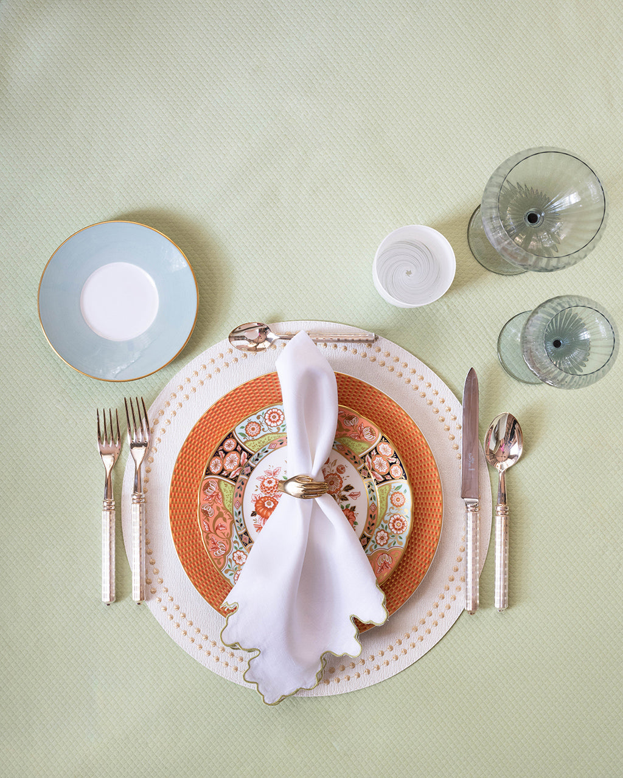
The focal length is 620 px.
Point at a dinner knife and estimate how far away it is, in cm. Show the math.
Location: (470, 488)
Endpoints: (470, 369), (473, 612)
Apparent size = sqrt((473 - 470)^2 + (612 - 369)^2) = 243 px
Physical size: about 24.9 cm
Depth = focal length * physical size / apparent size = 620 * 24.9 / 243 = 63.5 cm
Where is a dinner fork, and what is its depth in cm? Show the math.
Location: (138, 495)
Endpoints: (136, 399), (138, 602)
Apparent size = sqrt((138 - 136)^2 + (602 - 399)^2) = 203 px
Physical size: about 20.7 cm
Depth = focal length * physical size / apparent size = 620 * 20.7 / 203 = 63.2 cm
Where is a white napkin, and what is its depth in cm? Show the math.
Location: (302, 553)
Endpoints: (292, 693), (311, 341)
Apparent size = sqrt((311 - 292)^2 + (693 - 341)^2) = 353 px
Physical size: about 33.6 cm
Depth = focal length * physical size / apparent size = 620 * 33.6 / 353 = 59.0 cm
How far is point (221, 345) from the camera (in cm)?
65.0
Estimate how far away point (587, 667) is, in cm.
66.0
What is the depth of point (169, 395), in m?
0.65
